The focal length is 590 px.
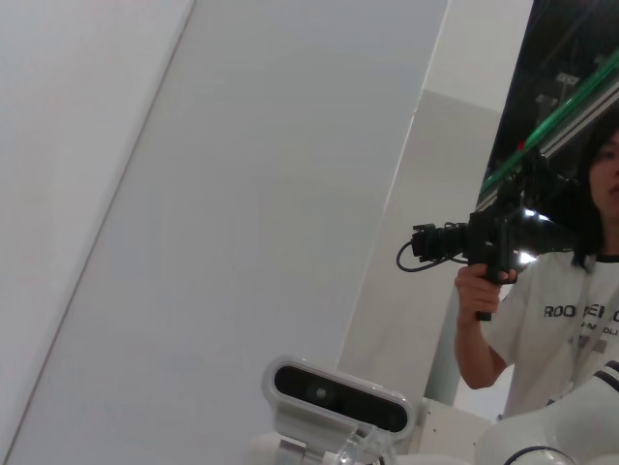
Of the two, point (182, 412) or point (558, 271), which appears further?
point (558, 271)

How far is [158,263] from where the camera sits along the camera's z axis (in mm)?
875

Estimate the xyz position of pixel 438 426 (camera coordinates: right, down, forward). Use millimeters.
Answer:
(411, 583, 1803)

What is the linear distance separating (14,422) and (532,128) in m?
4.337

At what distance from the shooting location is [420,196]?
1981 mm

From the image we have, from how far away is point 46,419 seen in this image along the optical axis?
0.834 meters

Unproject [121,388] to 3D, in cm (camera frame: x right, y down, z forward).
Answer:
(-25.8, 21.9, 84.3)

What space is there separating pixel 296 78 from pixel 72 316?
19.41 inches

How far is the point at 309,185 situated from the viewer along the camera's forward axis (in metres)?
0.898

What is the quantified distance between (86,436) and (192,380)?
163 mm

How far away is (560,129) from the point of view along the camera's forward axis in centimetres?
357.9

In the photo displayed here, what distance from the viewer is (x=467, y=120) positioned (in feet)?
6.634

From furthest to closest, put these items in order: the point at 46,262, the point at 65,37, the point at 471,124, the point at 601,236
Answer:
the point at 471,124 > the point at 601,236 > the point at 46,262 > the point at 65,37

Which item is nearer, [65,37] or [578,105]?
[65,37]

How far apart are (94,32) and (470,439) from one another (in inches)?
62.06

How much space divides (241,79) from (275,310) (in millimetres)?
366

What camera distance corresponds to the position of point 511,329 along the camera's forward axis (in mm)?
1194

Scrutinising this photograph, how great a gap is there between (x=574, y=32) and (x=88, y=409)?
3.769 m

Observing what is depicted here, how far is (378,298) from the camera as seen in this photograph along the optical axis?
1936 millimetres

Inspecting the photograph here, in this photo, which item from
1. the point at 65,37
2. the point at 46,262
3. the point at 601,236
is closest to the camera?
the point at 65,37

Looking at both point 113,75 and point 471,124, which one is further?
point 471,124

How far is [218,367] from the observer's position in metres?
0.849

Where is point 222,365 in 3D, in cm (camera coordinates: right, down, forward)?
(-11.5, 18.8, 84.9)
